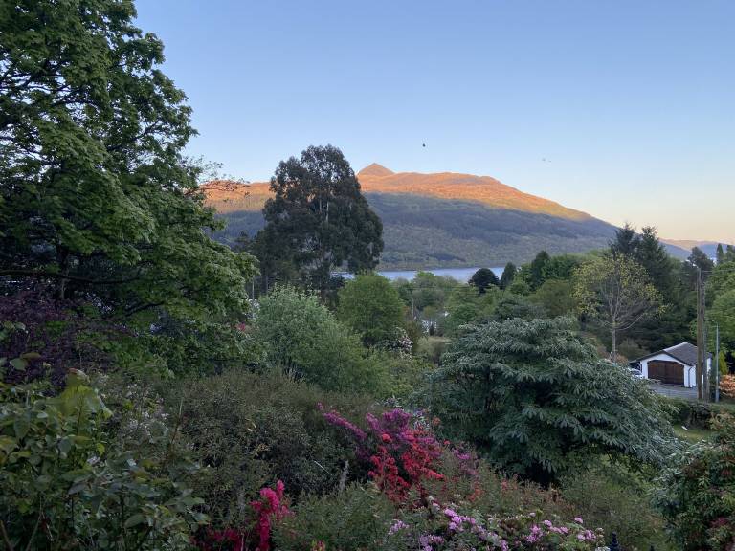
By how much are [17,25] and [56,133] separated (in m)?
2.56

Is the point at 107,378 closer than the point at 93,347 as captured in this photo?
Yes

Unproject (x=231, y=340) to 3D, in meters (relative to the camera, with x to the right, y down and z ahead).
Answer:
(-2.96, 1.40, 11.41)

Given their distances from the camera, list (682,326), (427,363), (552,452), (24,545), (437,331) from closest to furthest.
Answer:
1. (24,545)
2. (552,452)
3. (427,363)
4. (682,326)
5. (437,331)

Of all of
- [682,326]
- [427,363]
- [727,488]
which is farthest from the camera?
[682,326]

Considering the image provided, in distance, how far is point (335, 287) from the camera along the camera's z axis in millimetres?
40375

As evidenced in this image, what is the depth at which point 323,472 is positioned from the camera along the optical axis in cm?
612

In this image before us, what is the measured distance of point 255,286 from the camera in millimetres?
42312

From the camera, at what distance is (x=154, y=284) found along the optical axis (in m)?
10.2

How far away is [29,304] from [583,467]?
29.9 ft

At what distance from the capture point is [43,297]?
764cm

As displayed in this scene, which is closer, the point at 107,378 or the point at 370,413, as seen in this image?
the point at 107,378

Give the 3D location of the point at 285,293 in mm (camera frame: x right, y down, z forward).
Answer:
(-2783, 602, 17875)

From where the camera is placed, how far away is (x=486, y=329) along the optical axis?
1116cm

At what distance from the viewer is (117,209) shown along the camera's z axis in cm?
837

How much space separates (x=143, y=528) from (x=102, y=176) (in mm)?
7419

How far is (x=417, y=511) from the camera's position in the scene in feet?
14.0

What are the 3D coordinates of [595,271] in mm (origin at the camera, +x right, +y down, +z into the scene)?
(16719, -315, 38500)

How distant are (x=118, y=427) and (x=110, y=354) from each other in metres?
4.17

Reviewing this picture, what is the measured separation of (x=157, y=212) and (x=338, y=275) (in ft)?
102

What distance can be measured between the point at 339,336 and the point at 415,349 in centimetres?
1508

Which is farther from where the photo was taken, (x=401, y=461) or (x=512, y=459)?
(x=512, y=459)

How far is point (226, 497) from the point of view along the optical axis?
15.7ft
